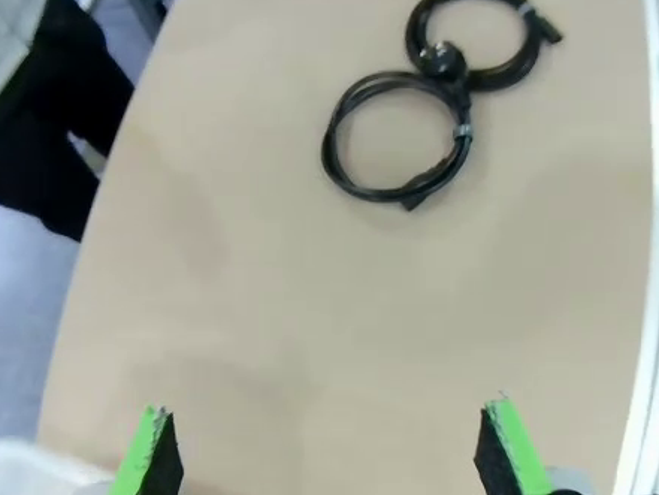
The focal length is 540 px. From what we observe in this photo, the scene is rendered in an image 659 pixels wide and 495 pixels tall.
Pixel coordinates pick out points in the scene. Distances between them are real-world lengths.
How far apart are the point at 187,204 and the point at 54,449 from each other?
314 mm

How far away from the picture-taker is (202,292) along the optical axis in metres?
0.536

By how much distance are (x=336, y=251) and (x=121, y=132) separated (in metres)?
0.312

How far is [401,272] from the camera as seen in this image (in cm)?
50.1

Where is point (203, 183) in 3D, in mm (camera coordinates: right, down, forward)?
(-135, -70, 570)

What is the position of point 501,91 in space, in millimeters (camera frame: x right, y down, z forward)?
(179, -164, 533)

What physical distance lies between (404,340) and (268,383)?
0.440 ft

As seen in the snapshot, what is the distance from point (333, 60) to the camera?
0.583 m

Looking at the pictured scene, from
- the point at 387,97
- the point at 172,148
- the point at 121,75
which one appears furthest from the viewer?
the point at 121,75

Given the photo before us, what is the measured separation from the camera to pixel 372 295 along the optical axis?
19.72 inches

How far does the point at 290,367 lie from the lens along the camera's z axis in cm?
49.7

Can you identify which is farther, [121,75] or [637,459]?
[121,75]

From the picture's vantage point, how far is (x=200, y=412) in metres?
0.502

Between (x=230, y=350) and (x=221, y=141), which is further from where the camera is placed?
(x=221, y=141)

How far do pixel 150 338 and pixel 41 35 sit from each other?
0.547 meters

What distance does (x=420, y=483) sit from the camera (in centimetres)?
44.4

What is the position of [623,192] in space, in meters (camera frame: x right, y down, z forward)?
(0.290, -0.058, 0.479)

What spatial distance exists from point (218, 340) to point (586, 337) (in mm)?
350

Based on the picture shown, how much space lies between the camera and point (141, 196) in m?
0.583

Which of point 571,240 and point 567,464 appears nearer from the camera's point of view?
point 567,464

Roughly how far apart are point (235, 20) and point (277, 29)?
0.062m

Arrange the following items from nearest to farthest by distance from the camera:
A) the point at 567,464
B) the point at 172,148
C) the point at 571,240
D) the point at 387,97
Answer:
the point at 567,464 < the point at 571,240 < the point at 387,97 < the point at 172,148

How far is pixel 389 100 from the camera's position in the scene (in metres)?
0.554
